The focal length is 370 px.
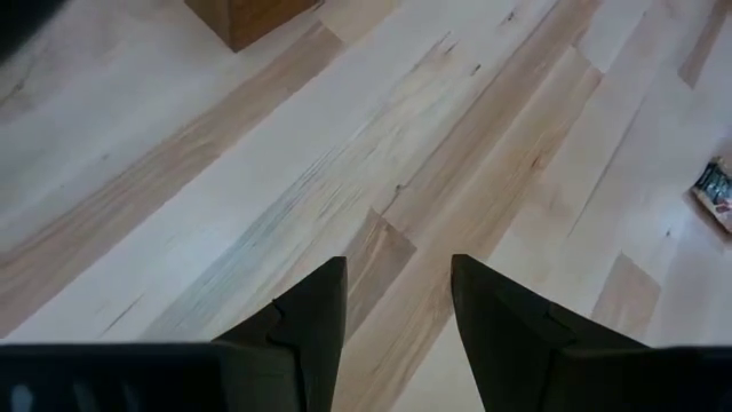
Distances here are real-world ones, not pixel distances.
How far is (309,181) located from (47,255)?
0.14m

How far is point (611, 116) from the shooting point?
13.18 inches

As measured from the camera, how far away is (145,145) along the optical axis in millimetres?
214

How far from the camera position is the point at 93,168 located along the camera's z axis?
20.3 centimetres

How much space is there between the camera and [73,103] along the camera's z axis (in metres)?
0.21

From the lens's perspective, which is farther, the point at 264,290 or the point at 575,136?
the point at 575,136

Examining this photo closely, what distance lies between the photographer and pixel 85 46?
0.22 meters

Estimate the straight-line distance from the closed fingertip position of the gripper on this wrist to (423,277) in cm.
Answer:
13.5

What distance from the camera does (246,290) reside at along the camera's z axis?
208 mm

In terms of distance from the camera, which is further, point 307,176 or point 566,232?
point 566,232

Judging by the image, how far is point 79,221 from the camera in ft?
0.64

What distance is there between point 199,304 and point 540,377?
18.5cm

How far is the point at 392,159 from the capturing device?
25.8 cm

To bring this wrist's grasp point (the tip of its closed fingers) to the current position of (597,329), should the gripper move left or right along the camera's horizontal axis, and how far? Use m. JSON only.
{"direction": "right", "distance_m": 0.029}

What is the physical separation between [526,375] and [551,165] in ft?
0.88

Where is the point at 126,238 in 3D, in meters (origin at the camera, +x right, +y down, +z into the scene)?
(-0.131, 0.015, 0.198)

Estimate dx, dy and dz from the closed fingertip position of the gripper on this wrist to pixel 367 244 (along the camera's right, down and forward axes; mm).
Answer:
(-11, 3, 126)

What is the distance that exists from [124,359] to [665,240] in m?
0.39

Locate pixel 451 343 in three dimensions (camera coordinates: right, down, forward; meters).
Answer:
(0.052, 0.084, 0.233)

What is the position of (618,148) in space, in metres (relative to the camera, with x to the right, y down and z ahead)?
(0.221, -0.055, 0.326)

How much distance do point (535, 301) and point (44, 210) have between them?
0.23 m

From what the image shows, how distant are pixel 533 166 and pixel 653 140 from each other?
147 mm

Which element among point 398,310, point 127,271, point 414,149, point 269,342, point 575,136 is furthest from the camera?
point 575,136

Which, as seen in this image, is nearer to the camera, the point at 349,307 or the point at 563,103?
the point at 349,307

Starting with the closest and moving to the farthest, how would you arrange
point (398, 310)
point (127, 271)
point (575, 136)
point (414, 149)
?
point (127, 271) < point (398, 310) < point (414, 149) < point (575, 136)

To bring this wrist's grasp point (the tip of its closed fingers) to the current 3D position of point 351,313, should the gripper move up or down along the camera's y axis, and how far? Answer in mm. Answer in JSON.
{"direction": "down", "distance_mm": 42}

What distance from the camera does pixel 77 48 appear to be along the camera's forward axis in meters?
0.22
